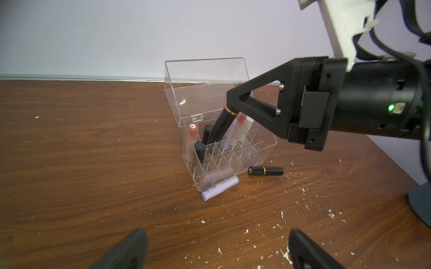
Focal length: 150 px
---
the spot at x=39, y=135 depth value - 299mm
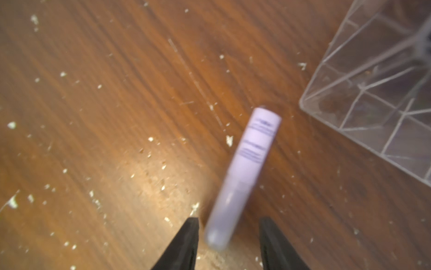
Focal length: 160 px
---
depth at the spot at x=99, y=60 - 123mm
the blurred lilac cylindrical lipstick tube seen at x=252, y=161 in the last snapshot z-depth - 102mm
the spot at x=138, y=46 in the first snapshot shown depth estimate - 443mm
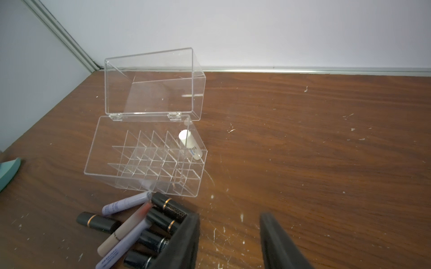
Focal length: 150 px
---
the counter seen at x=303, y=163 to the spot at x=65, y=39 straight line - 883mm
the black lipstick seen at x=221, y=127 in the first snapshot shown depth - 217mm
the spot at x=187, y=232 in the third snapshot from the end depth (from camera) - 253mm
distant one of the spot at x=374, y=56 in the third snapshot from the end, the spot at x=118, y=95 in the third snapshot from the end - The spot at x=118, y=95 in the third snapshot from the end
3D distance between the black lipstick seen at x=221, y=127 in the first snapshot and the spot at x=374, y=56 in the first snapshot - 159mm
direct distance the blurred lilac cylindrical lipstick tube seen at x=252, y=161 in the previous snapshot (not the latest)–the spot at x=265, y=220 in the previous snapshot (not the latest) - 33mm
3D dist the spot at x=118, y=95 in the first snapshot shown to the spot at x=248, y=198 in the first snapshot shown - 414mm
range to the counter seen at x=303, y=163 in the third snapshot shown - 268mm
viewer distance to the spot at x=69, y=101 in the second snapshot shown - 123mm
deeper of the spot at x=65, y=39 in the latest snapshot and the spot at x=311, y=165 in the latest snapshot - The spot at x=65, y=39 in the latest snapshot
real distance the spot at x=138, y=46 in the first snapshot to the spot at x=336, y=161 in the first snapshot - 657mm
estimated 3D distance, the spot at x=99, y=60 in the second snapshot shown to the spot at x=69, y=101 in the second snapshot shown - 37mm
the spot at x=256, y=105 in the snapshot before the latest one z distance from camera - 113mm
